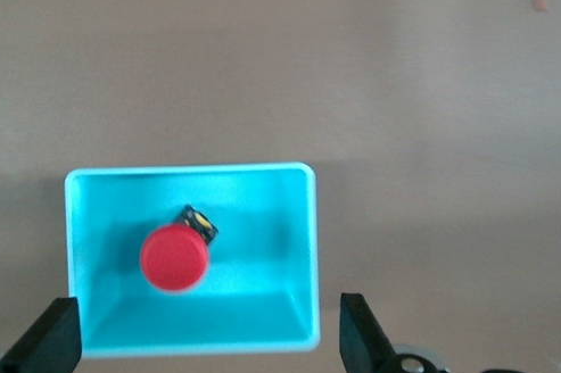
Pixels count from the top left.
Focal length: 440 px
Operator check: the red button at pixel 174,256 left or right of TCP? left
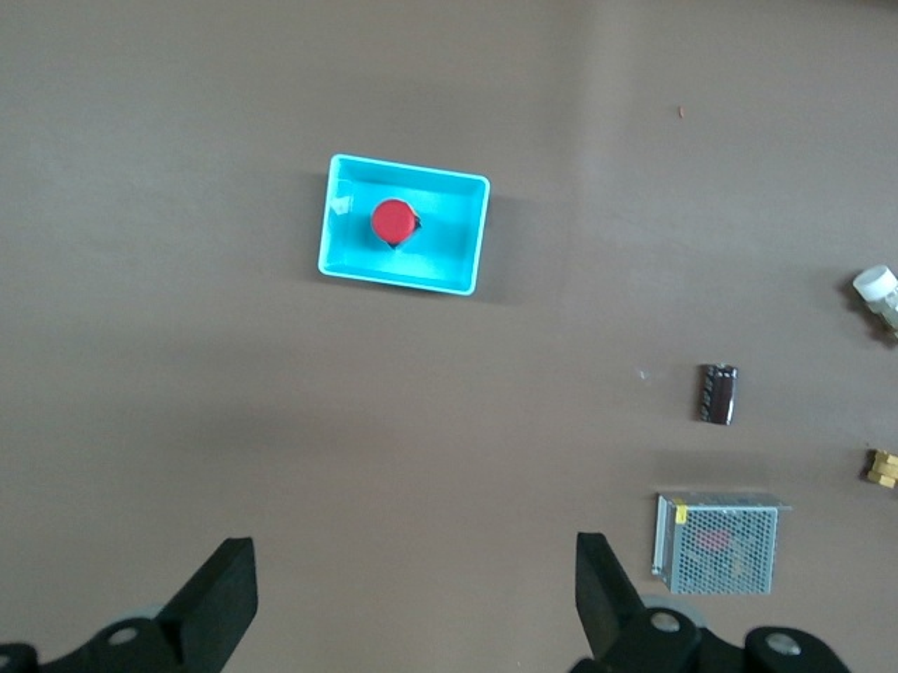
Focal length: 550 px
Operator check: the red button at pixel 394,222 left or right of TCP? left
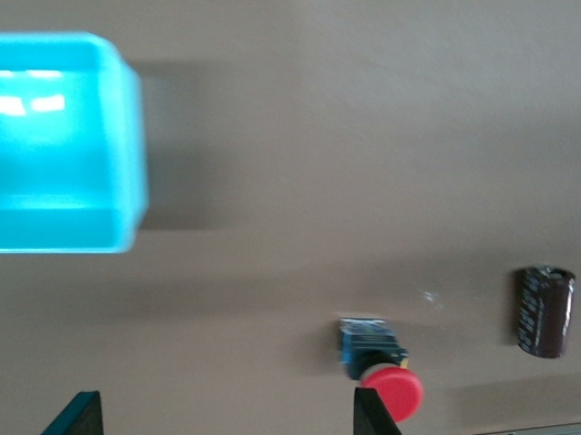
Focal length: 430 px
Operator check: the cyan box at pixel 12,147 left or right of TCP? left
